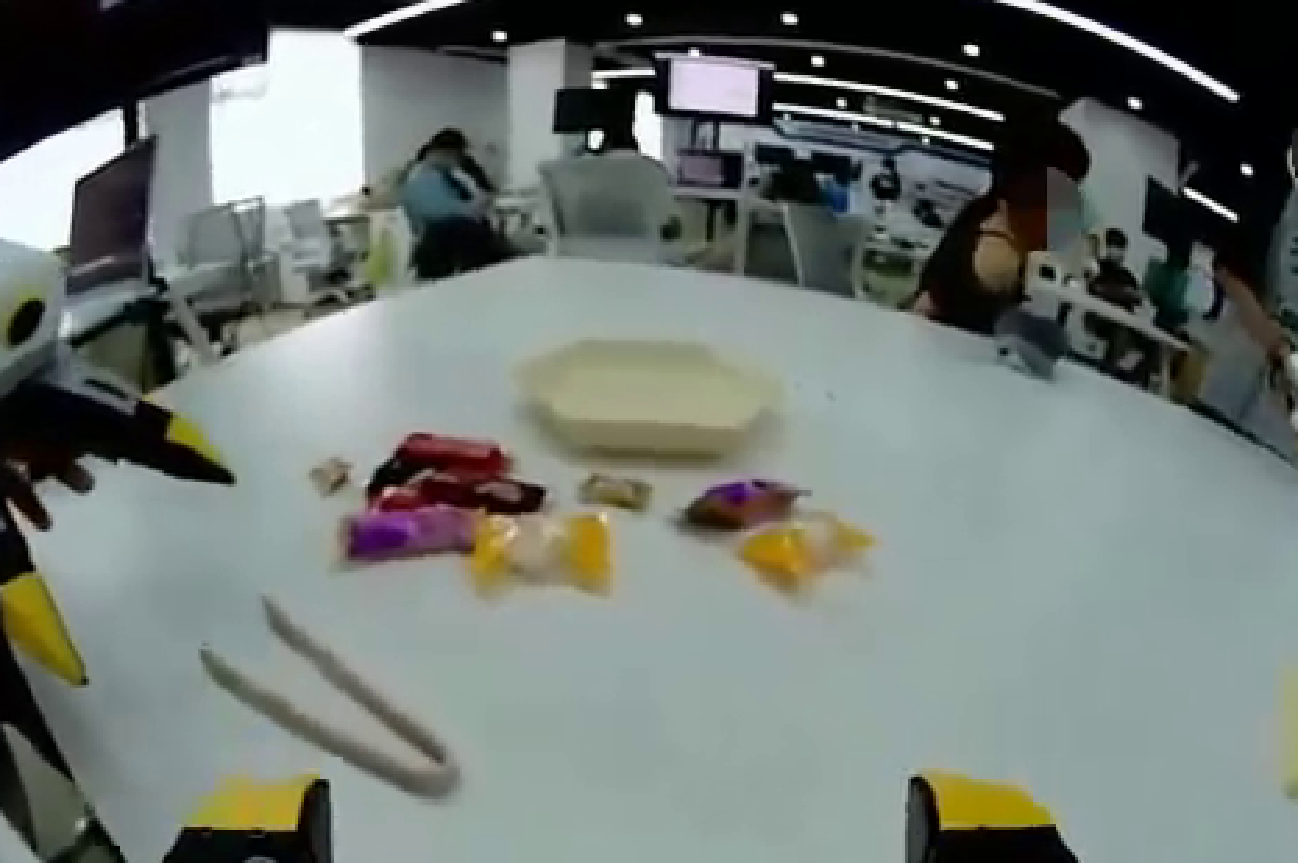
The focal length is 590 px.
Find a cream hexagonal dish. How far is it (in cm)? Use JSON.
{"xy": [675, 399], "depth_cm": 49.5}
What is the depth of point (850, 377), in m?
0.601
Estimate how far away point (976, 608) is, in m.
0.288
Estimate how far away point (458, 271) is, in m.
2.501
